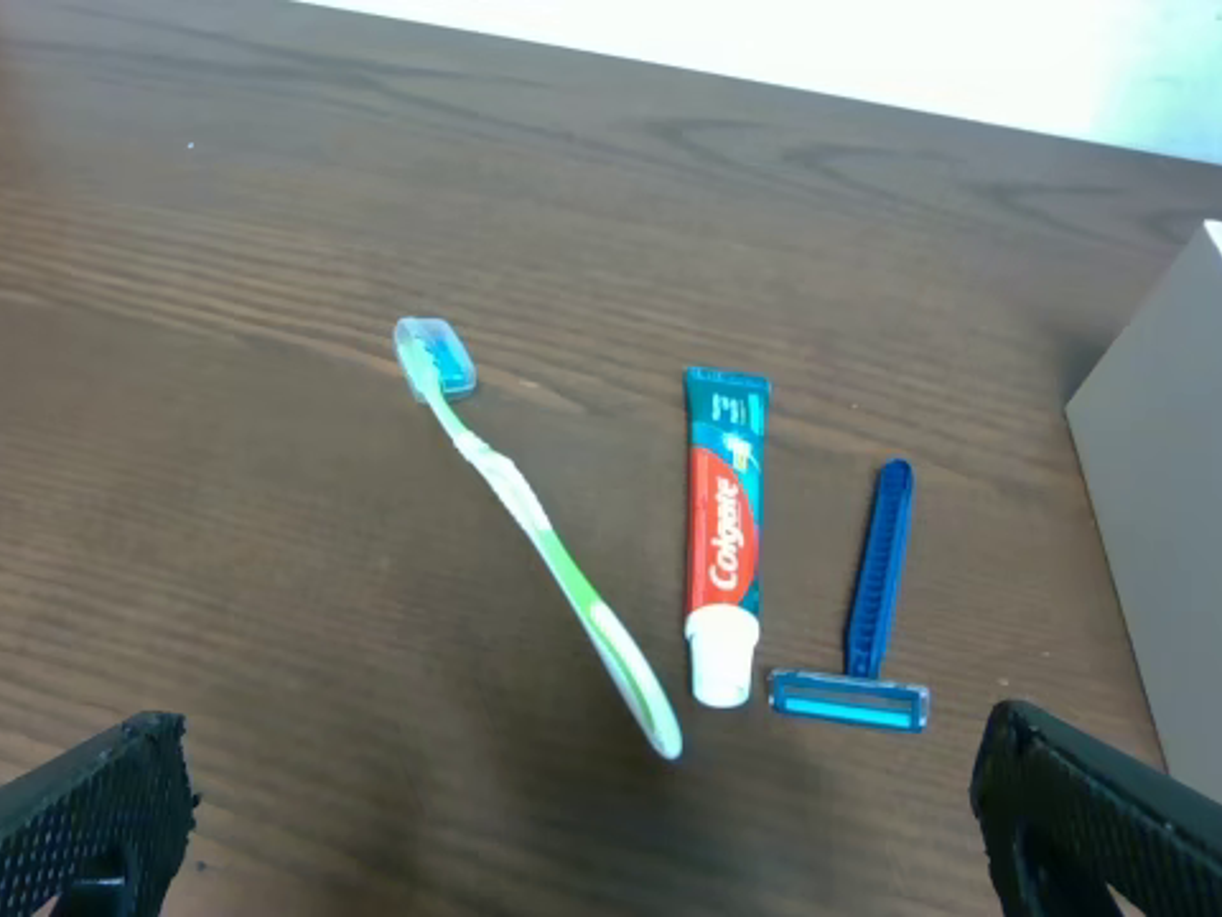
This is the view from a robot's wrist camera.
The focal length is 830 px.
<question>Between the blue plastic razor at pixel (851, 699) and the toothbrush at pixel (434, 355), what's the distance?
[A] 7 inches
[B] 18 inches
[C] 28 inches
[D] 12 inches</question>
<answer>A</answer>
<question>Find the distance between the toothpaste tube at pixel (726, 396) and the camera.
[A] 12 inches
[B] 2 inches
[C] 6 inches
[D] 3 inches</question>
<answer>A</answer>
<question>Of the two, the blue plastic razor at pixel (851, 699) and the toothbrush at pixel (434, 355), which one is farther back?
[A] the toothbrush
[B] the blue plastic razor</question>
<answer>A</answer>
